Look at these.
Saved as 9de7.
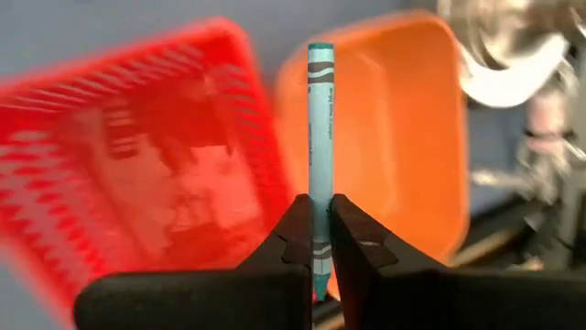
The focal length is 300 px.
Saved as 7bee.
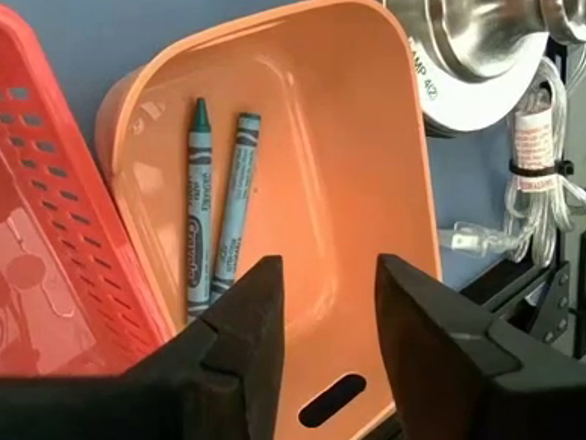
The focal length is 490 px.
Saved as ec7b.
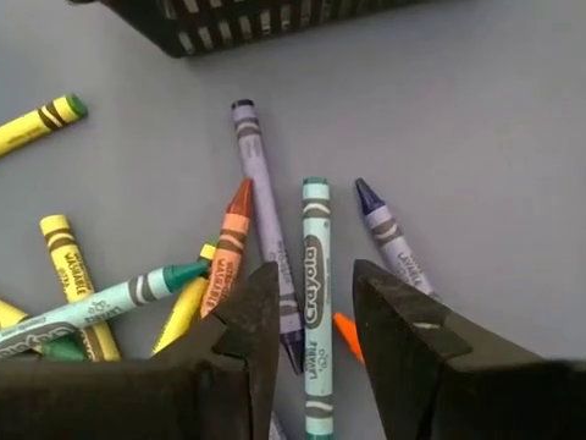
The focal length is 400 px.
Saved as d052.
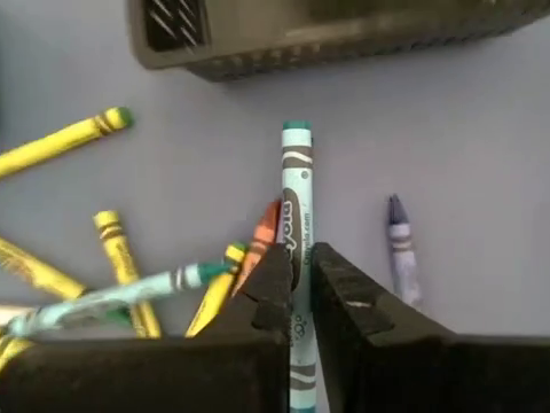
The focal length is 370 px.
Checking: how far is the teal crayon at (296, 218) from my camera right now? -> The teal crayon at (296, 218) sits about 10.5 cm away.
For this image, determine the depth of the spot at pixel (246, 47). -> Depth: 10.8 cm.
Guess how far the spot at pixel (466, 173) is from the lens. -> Roughly 15.9 cm.
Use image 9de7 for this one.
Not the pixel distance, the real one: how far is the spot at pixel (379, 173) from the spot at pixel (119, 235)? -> I'd say 18.2 cm.
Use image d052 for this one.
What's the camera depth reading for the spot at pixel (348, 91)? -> I'd say 16.1 cm.
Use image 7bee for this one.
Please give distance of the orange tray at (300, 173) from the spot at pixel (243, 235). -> Roughly 4.0 cm.
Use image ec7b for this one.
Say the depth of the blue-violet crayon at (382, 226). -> It's roughly 13.1 cm from the lens.
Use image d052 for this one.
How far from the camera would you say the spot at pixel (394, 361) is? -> 5.1 cm from the camera.
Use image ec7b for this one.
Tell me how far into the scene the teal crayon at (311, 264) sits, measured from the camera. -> Looks like 12.9 cm.
